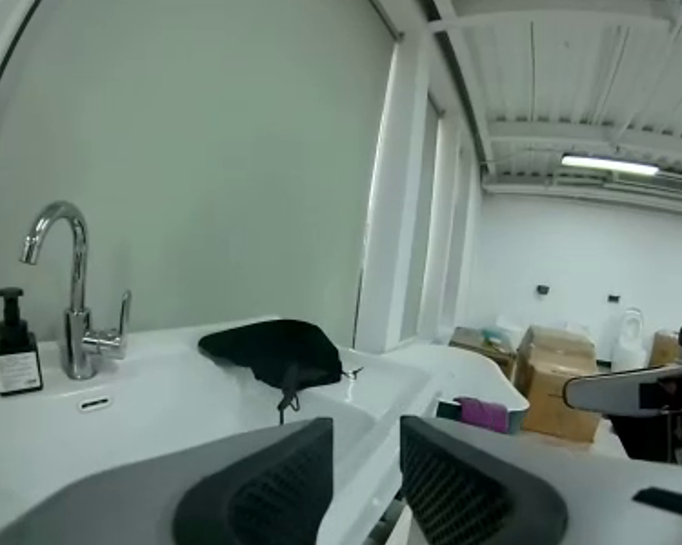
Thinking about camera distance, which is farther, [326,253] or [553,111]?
[553,111]

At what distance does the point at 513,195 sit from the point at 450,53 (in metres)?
2.748

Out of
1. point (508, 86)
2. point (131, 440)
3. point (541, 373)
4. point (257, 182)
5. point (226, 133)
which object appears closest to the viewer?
point (131, 440)

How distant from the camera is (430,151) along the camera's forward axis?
225.3 centimetres

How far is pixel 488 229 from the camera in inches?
154.68

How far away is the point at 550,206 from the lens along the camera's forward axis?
3502mm

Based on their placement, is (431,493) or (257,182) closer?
(431,493)

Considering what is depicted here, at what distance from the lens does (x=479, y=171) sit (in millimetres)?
3589

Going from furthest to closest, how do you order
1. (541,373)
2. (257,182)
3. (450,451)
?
(541,373) > (257,182) > (450,451)

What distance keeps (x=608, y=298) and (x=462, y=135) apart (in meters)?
3.241

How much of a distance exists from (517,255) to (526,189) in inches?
40.09

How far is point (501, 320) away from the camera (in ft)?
12.184

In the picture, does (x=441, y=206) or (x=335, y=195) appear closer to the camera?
(x=335, y=195)

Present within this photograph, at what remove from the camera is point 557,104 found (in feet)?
6.915

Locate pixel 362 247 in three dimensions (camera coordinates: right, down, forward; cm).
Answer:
(12.0, -13.7, 151.6)

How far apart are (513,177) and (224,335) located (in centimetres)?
458.1

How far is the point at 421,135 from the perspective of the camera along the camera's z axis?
1572 mm

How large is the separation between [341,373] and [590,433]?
2.130 metres

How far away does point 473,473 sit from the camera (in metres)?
0.063

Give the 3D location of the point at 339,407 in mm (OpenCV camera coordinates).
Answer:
(-5, 227, 432)

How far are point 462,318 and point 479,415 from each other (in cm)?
319.1

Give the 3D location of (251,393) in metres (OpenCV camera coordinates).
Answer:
(-0.181, 0.240, 0.513)

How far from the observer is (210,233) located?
2.409 feet
